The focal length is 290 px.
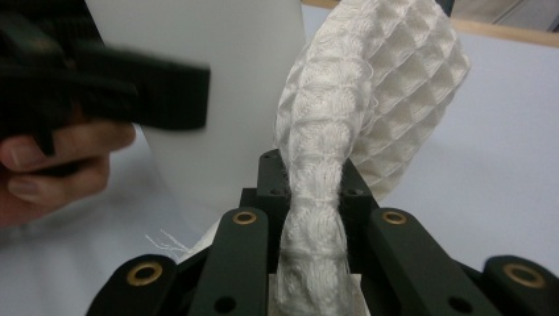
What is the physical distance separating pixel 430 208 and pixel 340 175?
0.129 metres

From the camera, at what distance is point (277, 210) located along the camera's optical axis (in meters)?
0.079

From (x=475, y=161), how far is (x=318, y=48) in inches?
6.79

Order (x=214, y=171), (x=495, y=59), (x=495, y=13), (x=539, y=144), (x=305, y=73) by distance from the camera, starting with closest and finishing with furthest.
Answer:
(x=305, y=73), (x=214, y=171), (x=539, y=144), (x=495, y=59), (x=495, y=13)

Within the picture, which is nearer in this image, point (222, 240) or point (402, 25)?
point (222, 240)

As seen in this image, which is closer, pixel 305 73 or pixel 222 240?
pixel 222 240

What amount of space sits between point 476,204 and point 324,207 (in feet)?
0.496

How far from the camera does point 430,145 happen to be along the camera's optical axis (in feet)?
0.716

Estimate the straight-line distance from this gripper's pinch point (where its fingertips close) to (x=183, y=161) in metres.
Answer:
0.057

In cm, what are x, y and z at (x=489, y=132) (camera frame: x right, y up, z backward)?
(16.3, 2.0, -22.0)

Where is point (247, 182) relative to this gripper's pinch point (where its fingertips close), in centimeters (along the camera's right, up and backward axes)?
(-2.5, -0.6, -3.0)

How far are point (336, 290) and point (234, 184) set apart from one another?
8.5 cm

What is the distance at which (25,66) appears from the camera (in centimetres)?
8.2

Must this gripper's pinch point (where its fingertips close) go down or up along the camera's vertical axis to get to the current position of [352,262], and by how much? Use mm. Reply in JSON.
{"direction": "down", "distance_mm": 23}

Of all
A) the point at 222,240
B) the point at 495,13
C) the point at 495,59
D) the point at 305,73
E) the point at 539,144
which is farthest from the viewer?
the point at 495,13

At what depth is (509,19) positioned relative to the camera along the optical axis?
6.019 feet

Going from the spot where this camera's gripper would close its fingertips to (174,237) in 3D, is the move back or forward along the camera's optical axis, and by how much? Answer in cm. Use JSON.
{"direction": "forward", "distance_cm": 7.6}

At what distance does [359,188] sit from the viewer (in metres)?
0.080

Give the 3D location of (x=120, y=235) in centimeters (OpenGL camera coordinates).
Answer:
(-10.9, -5.3, -19.6)

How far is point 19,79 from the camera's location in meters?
0.082

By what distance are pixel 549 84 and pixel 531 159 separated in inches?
4.28

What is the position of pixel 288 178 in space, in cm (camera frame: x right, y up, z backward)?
(0.3, -0.6, -8.7)

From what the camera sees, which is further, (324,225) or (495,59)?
(495,59)

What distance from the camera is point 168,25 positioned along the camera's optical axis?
9.6 centimetres

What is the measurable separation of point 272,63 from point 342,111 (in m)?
0.037

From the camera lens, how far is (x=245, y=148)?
0.124m

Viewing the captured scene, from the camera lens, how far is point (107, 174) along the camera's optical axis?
0.173 m
